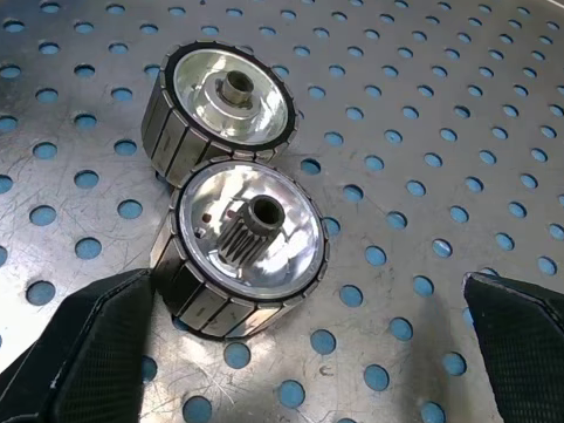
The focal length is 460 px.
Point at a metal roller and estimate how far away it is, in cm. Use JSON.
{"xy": [218, 103], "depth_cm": 10.9}
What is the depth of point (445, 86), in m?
0.168
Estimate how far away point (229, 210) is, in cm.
9.7
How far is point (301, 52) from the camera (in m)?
0.166
